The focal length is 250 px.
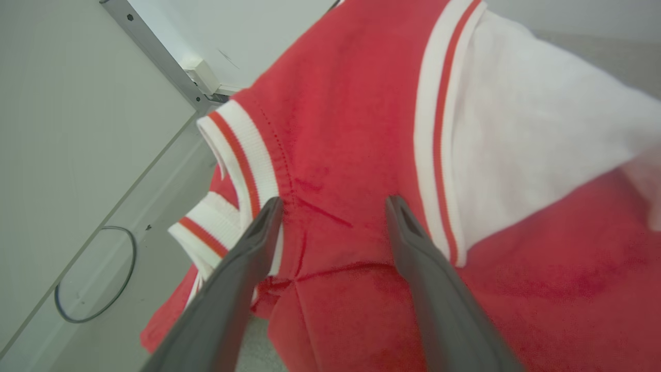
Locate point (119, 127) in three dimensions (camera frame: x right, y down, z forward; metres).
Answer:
(-0.467, -0.159, 0.533)

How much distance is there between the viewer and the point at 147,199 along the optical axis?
2.066 feet

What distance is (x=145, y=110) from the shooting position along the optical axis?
568 mm

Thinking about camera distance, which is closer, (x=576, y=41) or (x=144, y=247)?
(x=576, y=41)

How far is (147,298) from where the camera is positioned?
50.1cm

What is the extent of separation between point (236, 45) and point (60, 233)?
1.767ft

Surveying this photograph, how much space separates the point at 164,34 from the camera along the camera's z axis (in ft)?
1.772

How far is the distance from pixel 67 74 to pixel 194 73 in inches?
9.40

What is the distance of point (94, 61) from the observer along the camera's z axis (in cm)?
46.3

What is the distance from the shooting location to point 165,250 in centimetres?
55.4

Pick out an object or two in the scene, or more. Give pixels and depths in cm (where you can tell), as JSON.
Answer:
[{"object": "metal rail", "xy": [154, 51], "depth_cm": 54.5}, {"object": "looped dark cable", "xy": [98, 273]}, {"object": "garment", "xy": [361, 128]}]

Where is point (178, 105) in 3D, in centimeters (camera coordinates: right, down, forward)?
(-38.1, -23.4, 61.1)

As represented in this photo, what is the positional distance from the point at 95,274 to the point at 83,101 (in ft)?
1.254

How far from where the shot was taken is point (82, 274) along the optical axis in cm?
55.6

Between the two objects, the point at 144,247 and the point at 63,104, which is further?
the point at 144,247

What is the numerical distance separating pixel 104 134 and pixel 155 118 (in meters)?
0.110

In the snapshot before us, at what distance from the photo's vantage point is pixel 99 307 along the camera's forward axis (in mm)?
511

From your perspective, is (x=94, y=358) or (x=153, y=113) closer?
(x=94, y=358)
